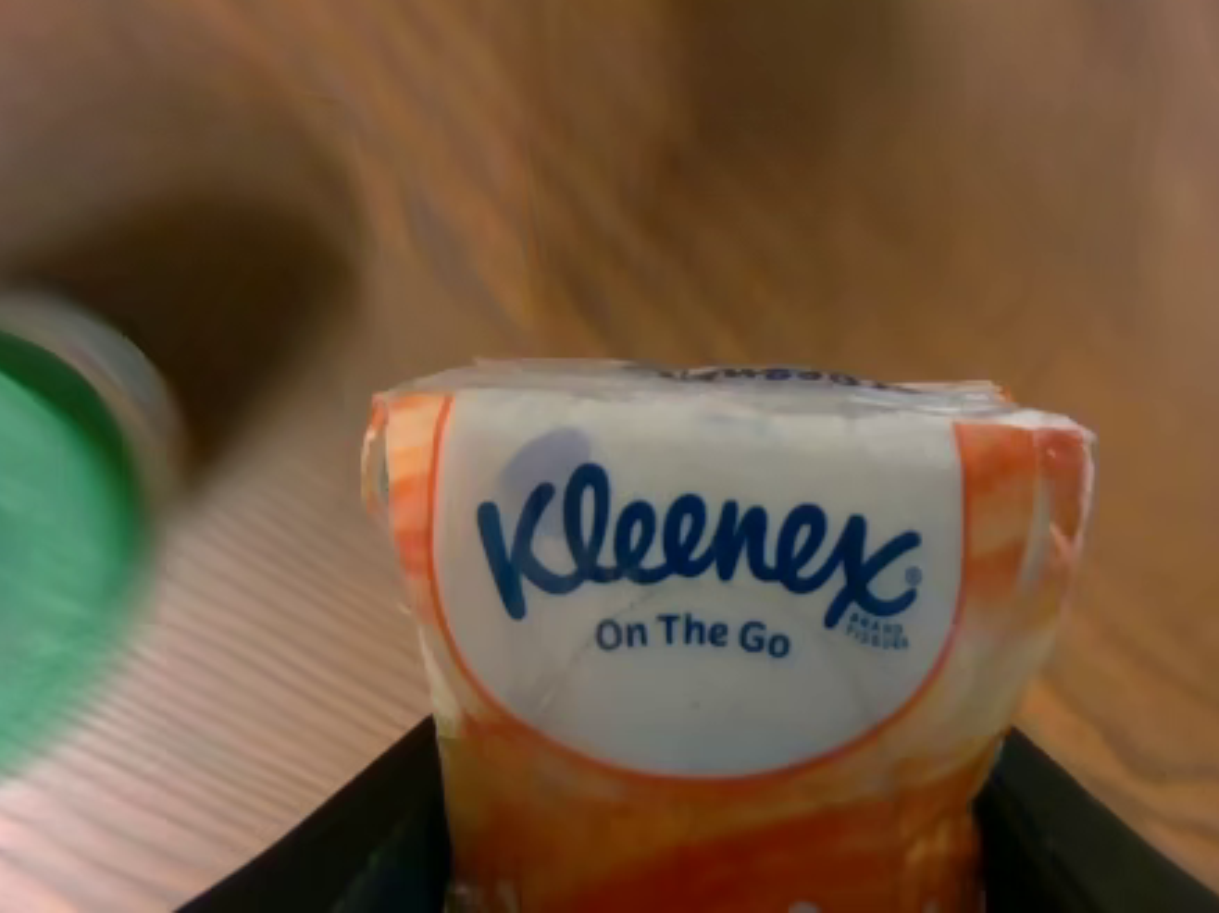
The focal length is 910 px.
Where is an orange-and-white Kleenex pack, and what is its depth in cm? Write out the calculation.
Location: (740, 556)
Edge pixels: (423, 638), (1051, 638)
Apparent span = 1051 - 423 = 628 px
Real span ≈ 4.8 cm
Distance = focal length * real span / apparent span = 910 * 4.8 / 628 = 7.0 cm
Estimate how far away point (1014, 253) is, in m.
0.27
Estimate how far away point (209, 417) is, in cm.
19.0
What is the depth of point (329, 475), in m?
0.20
